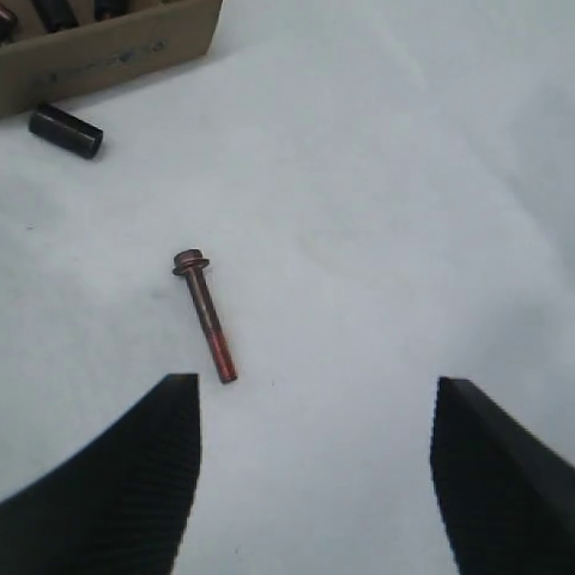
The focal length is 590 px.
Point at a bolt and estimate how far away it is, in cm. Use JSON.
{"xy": [205, 315], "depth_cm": 31.1}
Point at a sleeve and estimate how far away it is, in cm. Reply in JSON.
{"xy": [66, 129], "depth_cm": 31.5}
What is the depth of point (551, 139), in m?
0.492
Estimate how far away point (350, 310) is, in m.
0.357
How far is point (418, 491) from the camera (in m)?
0.329
